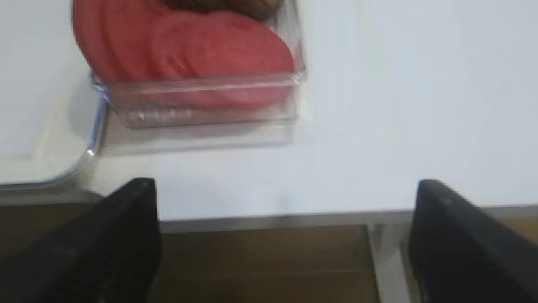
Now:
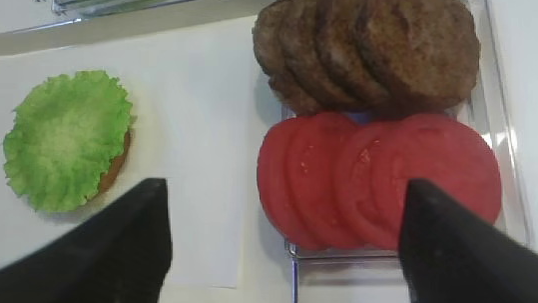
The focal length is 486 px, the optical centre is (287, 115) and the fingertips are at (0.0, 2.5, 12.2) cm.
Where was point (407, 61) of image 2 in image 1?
out of view
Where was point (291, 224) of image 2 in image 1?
[100, 51]
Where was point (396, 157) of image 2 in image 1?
[207, 34]
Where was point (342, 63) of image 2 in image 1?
out of view
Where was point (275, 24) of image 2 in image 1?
out of view
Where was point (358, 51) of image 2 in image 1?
out of view
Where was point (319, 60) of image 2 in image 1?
out of view
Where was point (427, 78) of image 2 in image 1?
out of view
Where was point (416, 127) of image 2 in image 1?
[226, 18]
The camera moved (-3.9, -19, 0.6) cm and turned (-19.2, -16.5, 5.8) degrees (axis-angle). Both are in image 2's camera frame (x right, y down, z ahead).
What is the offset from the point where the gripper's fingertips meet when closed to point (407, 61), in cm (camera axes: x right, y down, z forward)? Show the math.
Same point in image 1: out of view, so can't triangulate
Depth ≈ 29.4 cm
Right of the camera = (x - centre x) * depth / focal length = (407 - 287) * 29.4 / 486 = 7.3 cm
Down from the camera = (y - centre y) * depth / focal length = (61 - 115) * 29.4 / 486 = -3.3 cm
From the fingertips = (right, down, depth) - fingertips = (7.3, -3.3, 29.4) - (0.0, 2.5, 12.2) = (7.3, -5.8, 17.2) cm
Is that point where the fingertips would close? no
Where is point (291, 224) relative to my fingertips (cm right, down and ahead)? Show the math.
Same point in image 1: (100, 51)
Lens distortion: small
Corrected for the turn = (100, 51) rotated by (19.2, 16.5, -5.8) degrees = (225, -105)
Parallax in y = -105 - 224 = -329 px
Pixels from centre = -105 - 115 = -220 px
Depth = (focal length * move down - pixels from centre * move ahead) / parallax = (486 * (-19) - (-220) * 0.6) / (-329) = (-9234 - (-132)) / (-329) = -9102 / (-329) = 27.7 cm
Right of the camera = (x - centre x) * depth / focal length = (291 - 287) * 27.7 / 486 = 0.2 cm
Down from the camera = (y - centre y) * depth / focal length = (224 - 115) * 27.7 / 486 = 6.2 cm
From the fingertips = (right, down, depth) - fingertips = (0.2, 6.2, 27.7) - (0.0, 2.5, 12.2) = (0.2, 3.7, 15.5) cm
Is that point where the fingertips would close? no
